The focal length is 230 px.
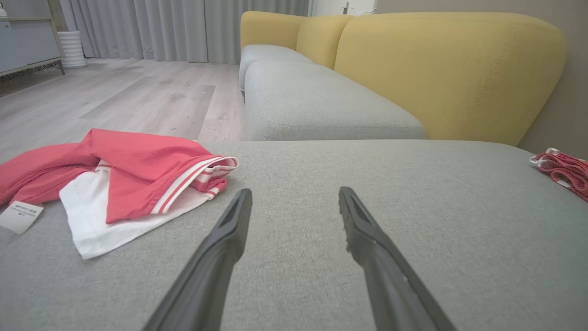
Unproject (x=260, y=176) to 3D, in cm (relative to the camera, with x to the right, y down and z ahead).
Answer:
(-4.6, 0.1, 30.9)

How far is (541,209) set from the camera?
12.03 inches

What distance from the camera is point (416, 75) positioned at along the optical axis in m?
0.84

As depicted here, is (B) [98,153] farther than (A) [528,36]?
No

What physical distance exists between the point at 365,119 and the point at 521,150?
0.40 metres

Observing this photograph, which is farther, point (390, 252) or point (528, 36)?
point (528, 36)

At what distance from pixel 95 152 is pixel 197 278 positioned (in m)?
0.30

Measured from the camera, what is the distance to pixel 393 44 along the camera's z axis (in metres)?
0.97

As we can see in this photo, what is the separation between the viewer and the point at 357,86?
100.2 centimetres

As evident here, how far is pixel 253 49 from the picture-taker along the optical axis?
6.829 feet

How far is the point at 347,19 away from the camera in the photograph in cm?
149.3

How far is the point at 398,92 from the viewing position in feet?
3.06

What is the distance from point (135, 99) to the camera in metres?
1.68

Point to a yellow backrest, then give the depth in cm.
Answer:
[450,69], 70.0 cm

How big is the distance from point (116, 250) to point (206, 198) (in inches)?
3.73

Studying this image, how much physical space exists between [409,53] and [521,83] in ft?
1.32

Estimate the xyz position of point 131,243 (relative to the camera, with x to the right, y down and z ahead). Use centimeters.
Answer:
(-15.3, 6.4, 20.6)

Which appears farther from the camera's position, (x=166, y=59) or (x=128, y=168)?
(x=166, y=59)
